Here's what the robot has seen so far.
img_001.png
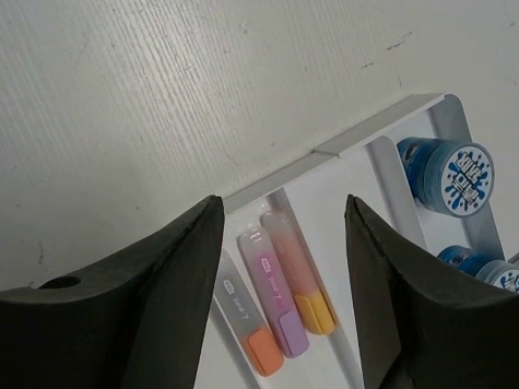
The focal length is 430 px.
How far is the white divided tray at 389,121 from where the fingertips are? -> 23 cm
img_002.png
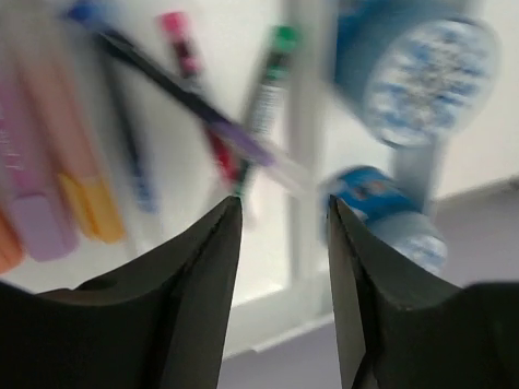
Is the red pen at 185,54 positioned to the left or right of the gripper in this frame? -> Left
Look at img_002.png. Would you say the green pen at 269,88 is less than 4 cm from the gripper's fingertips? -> Nope
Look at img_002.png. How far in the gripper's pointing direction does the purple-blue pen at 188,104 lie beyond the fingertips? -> 7 cm
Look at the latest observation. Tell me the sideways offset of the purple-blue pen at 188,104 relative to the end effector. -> Left 5 cm
